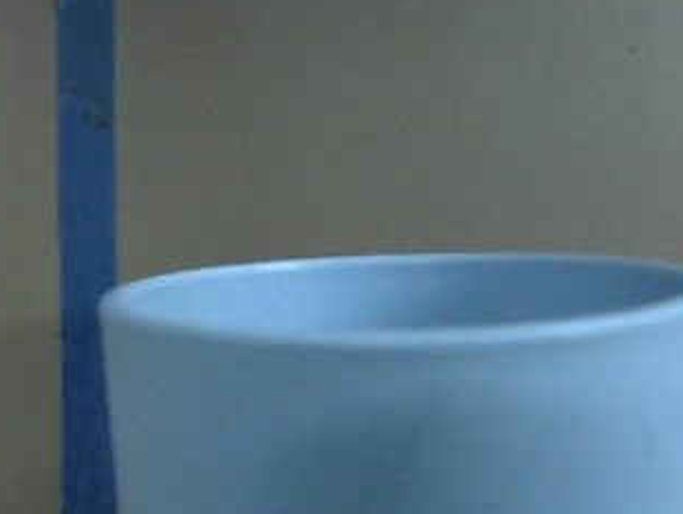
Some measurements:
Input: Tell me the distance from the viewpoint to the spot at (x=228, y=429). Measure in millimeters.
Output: 128 millimeters
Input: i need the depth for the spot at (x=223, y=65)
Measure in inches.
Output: 7.2 inches
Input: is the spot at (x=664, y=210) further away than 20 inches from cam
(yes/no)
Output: No
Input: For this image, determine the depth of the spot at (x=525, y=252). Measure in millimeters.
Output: 198 millimeters
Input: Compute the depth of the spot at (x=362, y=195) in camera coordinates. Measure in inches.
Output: 7.5 inches
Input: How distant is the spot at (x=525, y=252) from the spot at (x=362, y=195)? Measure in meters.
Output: 0.034 meters
